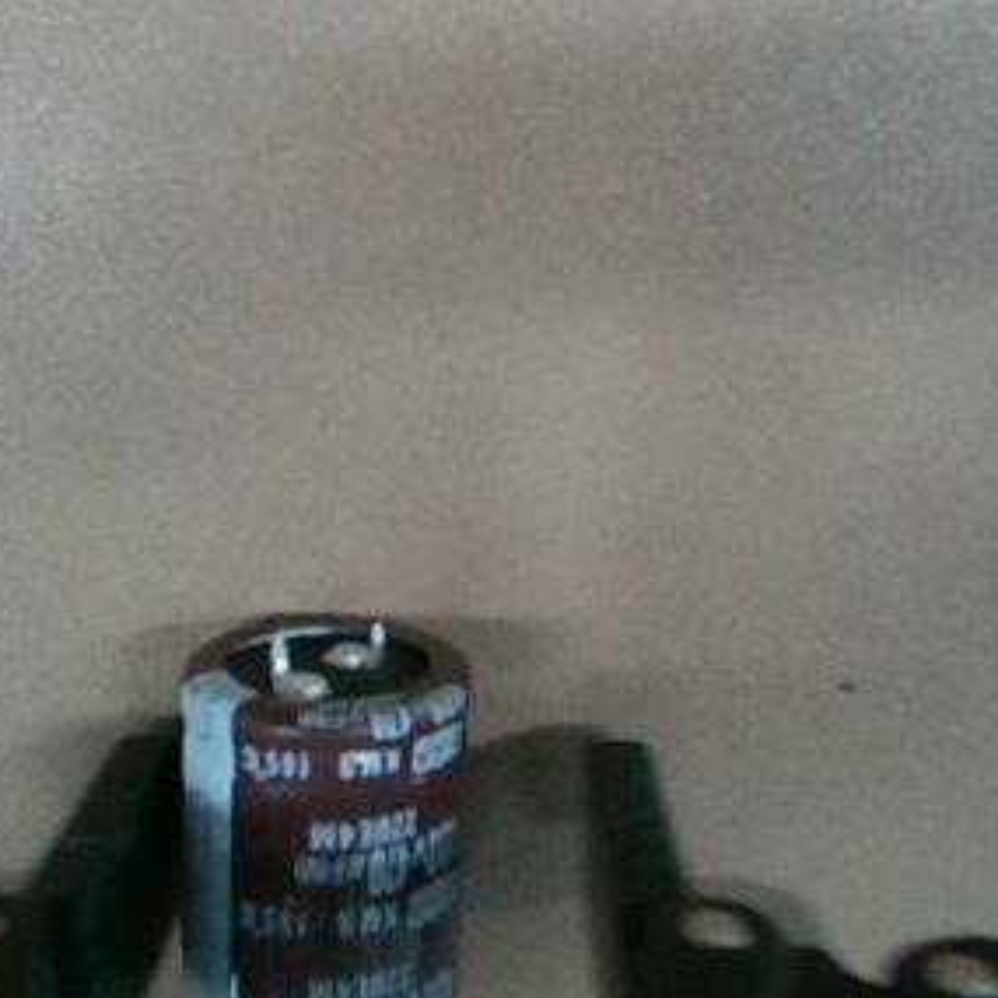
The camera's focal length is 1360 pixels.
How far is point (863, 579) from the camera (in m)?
0.16
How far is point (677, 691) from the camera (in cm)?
15.9
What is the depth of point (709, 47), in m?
0.15
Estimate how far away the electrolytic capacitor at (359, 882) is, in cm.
13.7
